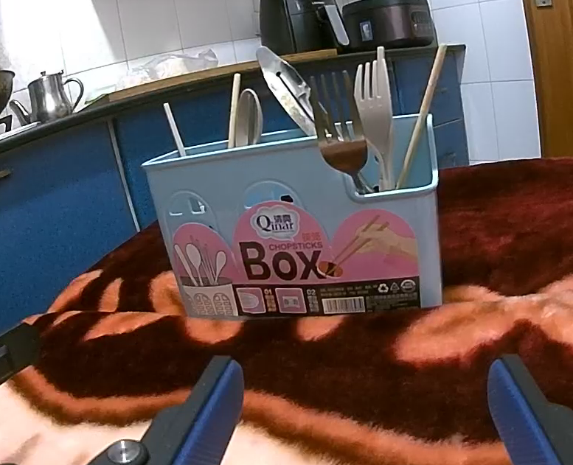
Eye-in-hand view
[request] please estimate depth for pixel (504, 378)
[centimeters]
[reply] 9.4 centimetres.
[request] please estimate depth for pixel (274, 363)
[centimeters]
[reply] 23.6 centimetres.
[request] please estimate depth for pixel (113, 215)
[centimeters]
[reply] 80.2 centimetres.
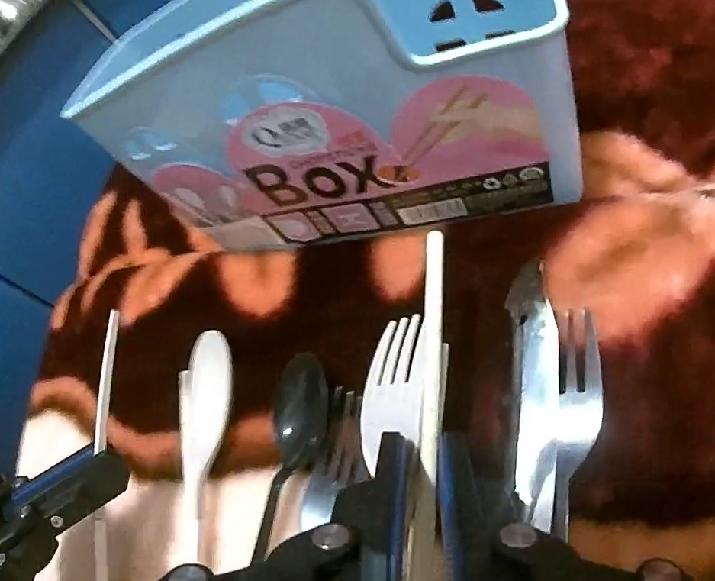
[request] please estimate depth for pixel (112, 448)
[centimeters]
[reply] 16.9 centimetres.
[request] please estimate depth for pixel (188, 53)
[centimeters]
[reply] 12.3 centimetres.
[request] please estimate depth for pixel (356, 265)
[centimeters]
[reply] 19.2 centimetres.
